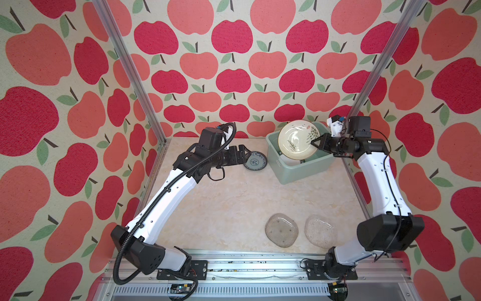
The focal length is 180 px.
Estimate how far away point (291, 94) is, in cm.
103.5
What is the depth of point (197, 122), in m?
1.178
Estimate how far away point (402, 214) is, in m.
0.425
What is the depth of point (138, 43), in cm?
82.3
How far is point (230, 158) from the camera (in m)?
0.630
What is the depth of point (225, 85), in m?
0.995
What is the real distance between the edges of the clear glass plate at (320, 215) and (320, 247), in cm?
14.8
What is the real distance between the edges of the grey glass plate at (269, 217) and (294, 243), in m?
0.152
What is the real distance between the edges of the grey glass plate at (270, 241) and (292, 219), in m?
0.146
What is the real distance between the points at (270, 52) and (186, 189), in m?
0.763
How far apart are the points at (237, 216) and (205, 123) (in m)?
0.608
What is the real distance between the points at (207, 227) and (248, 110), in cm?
69.5
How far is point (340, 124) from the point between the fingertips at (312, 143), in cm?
13.3
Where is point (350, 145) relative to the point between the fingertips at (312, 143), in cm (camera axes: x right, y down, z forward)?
3.7, 2.3, -21.6
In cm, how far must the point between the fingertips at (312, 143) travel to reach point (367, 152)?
27.9
